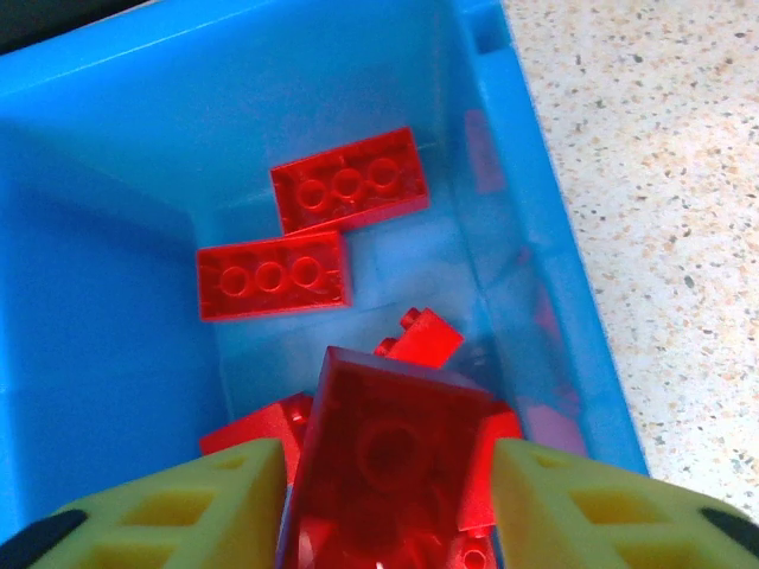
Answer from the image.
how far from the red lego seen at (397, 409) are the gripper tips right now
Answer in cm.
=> 1.1 cm
